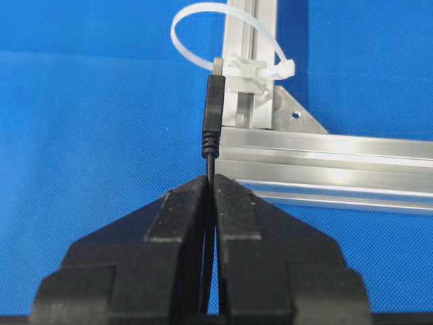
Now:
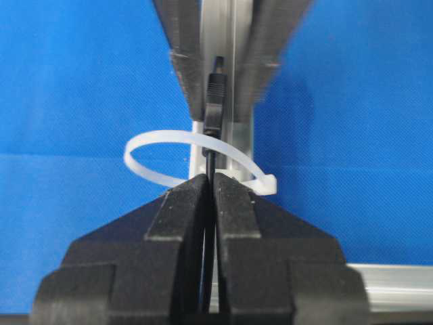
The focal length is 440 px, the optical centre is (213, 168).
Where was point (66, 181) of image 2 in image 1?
[112, 79]
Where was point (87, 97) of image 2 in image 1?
[130, 11]
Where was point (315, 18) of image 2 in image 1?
out of view
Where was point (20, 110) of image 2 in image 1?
[72, 21]
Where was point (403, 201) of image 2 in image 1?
[406, 102]
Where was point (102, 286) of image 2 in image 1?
on the gripper
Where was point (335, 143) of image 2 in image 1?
[348, 54]
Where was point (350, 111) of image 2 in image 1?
[363, 28]
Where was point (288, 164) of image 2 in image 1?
[305, 70]
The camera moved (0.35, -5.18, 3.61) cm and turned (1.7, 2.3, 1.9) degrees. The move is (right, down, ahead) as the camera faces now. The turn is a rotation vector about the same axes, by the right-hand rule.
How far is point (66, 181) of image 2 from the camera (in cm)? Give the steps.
Same point in image 1: (112, 79)
Lens distortion: small
Corrected for the turn = (112, 79) rotated by (-1.7, -2.3, -1.9) degrees = (91, 95)
Disparity in y = 95 - 181 = -86 px
Pixels from centre = 95 - 168 = -73 px
Depth = (focal length · move down - pixels from centre · move ahead) / disparity = (440 · (-5.18) - (-73) · 3.61) / (-86) = (-2279.2 - (-263.53)) / (-86) = -2015.67 / (-86) = 23.4 cm
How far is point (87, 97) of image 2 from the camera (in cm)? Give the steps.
Same point in image 1: (130, 11)
Lens distortion: small
Corrected for the turn = (130, 11) rotated by (-1.7, -2.3, -1.9) degrees = (108, 27)
Disparity in y = 27 - 97 = -70 px
Pixels from centre = 27 - 168 = -141 px
Depth = (focal length · move down - pixels from centre · move ahead) / disparity = (440 · (-5.18) - (-141) · 3.61) / (-70) = (-2279.2 - (-509.01)) / (-70) = -1770.19 / (-70) = 25.3 cm
